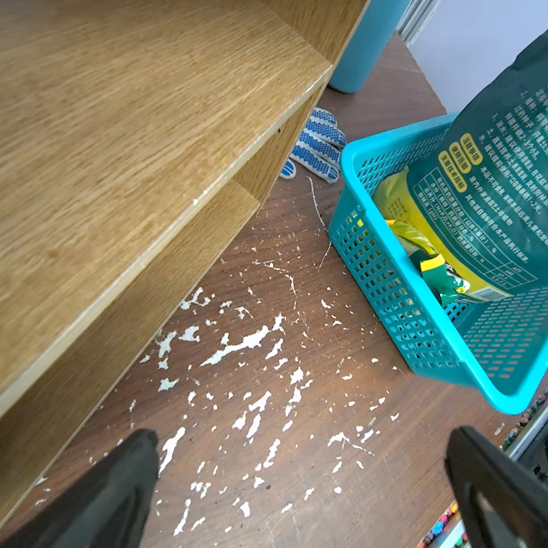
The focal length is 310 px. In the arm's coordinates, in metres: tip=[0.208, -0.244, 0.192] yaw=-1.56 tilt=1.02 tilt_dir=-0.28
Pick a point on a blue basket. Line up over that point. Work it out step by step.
Blue basket: at (484, 347)
Spot straight below the gripper: (197, 444)
Gap right in the image ≈ 0.289 m
Gap up in the image ≈ 0.090 m
Image right, in the arm's axes = (cos(yaw), sin(yaw)) = (cos(-1.56), sin(-1.56)) = (0.011, -1.000)
Image up, in the arm's axes = (-sin(yaw), cos(yaw)) = (1.000, 0.011)
Move = gap right × image right + gap up × image up = 0.289 × (0.011, -1.000) + 0.090 × (1.000, 0.011) = (0.093, -0.288) m
Target = tip + move = (0.208, -0.244) + (0.093, -0.288) = (0.301, -0.532) m
Length of the move = √(0.093² + (-0.288)²) = 0.303 m
Lined up already (within 0.02 m)? 0.303 ≥ 0.02, so no
